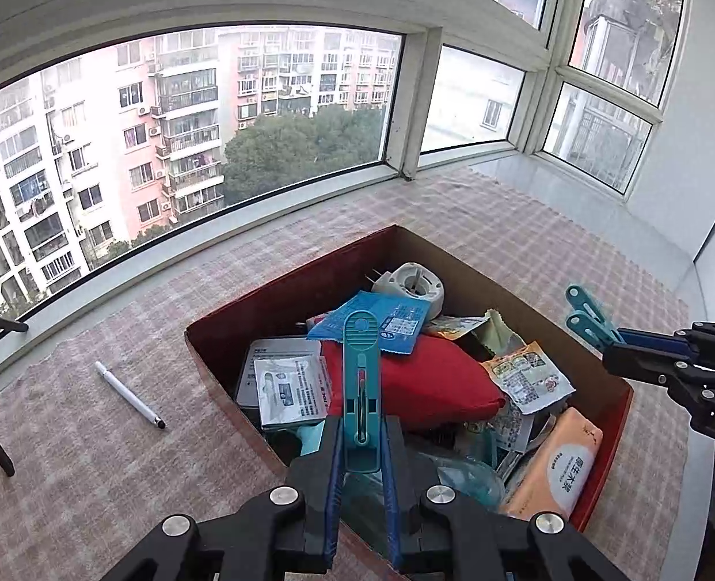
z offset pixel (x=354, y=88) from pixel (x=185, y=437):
0.296 m
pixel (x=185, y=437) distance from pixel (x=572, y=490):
0.307 m
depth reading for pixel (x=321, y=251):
0.489 m
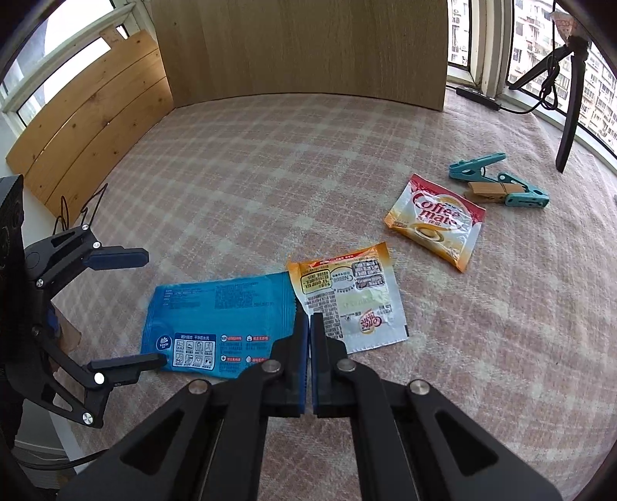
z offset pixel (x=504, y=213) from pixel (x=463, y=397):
0.044 m
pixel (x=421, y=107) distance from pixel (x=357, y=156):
0.131 m
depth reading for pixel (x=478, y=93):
0.205 m
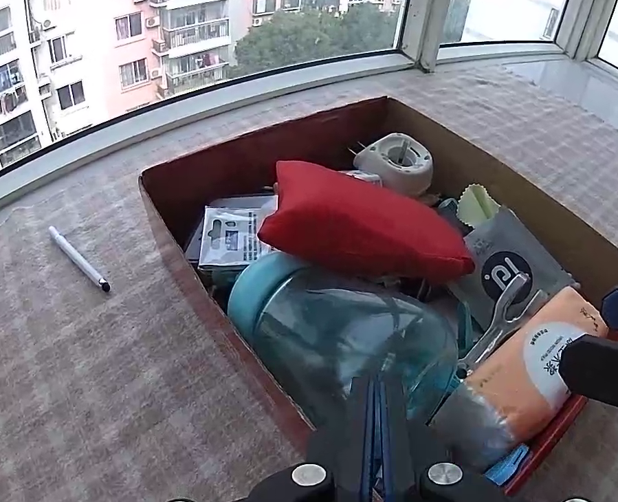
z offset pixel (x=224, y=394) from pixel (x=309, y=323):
0.080 m
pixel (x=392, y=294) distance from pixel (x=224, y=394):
0.144 m
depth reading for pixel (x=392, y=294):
0.191 m
